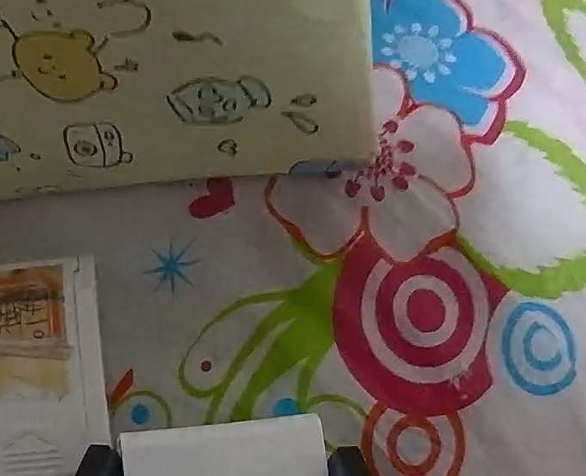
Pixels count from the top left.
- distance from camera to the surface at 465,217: 6 inches.
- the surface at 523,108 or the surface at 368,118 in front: The surface at 368,118.
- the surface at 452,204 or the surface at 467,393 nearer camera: The surface at 467,393.
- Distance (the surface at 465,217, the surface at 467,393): 2 inches.
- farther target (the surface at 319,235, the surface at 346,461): The surface at 319,235.
